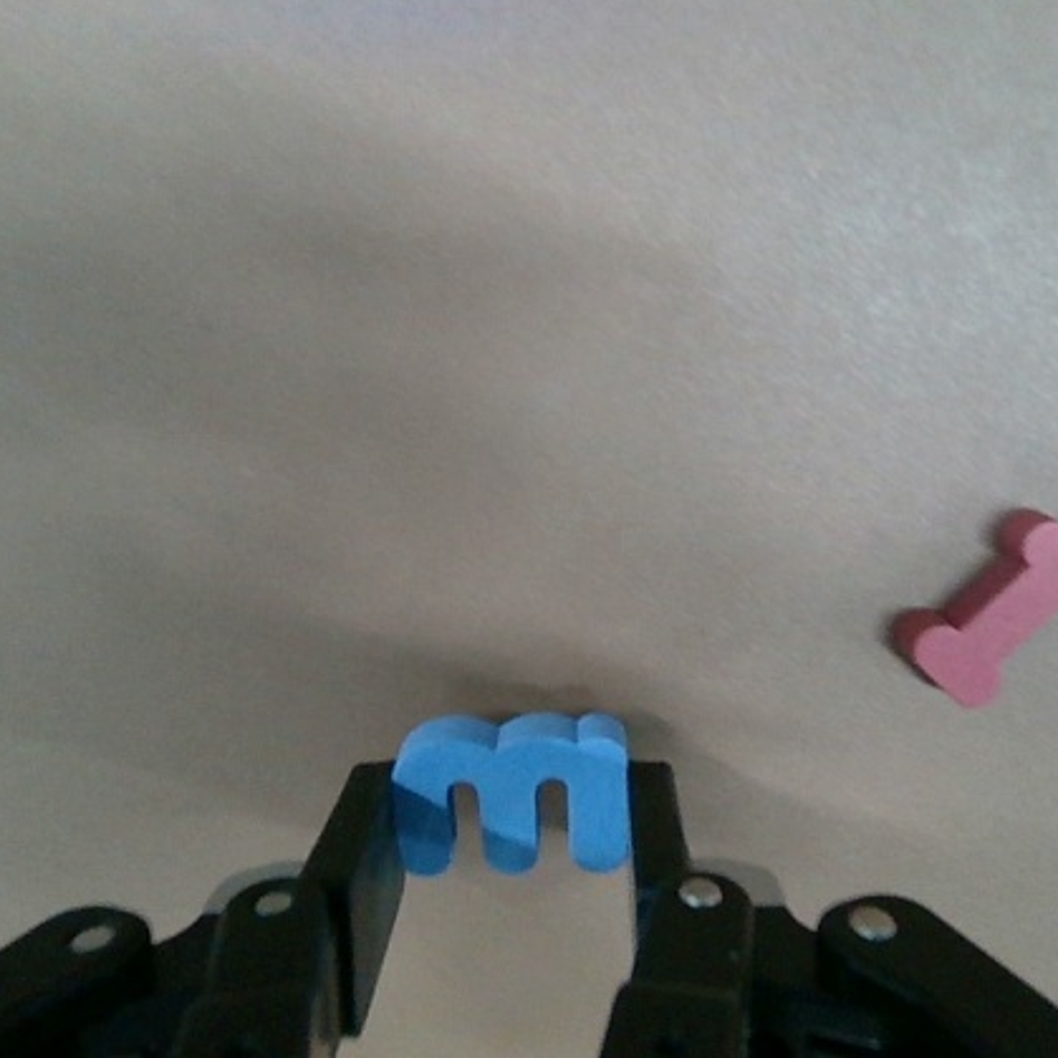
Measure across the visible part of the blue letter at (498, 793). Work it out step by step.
True size ≈ 3.5 cm
Opposite edges: (392, 795), (627, 792)
Apparent size = sqrt((627 - 392)^2 + (795 - 792)^2) = 235 px
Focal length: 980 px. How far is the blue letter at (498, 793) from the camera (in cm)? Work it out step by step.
Depth = focal length * true size / apparent size = 980 * 3.5 / 235 = 14.6 cm
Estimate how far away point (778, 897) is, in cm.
16.9
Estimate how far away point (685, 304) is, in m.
0.149
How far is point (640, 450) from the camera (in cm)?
15.3
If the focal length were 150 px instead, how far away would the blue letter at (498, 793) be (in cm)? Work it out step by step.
Depth = focal length * true size / apparent size = 150 * 3.5 / 235 = 2.2 cm
